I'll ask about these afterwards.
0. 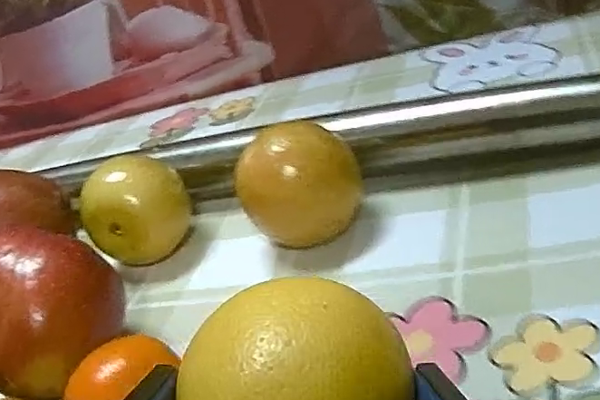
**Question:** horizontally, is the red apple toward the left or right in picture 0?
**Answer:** left

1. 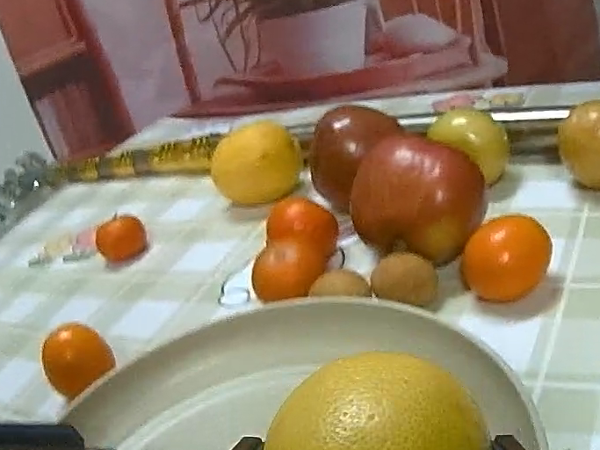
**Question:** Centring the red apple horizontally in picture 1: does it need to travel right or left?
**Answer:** left

